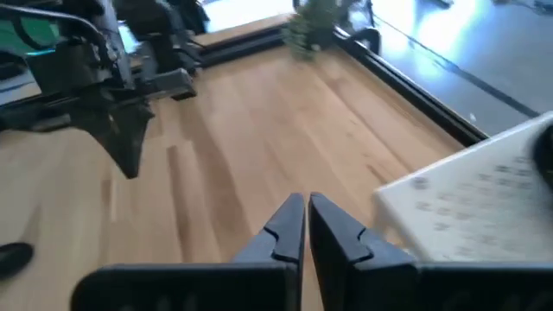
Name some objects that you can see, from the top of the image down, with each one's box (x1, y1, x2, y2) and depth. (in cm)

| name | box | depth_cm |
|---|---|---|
| green plant | [283, 0, 338, 60] | 56.3 |
| white perforated board | [375, 113, 553, 261] | 17.2 |
| black round object | [0, 243, 34, 281] | 35.0 |

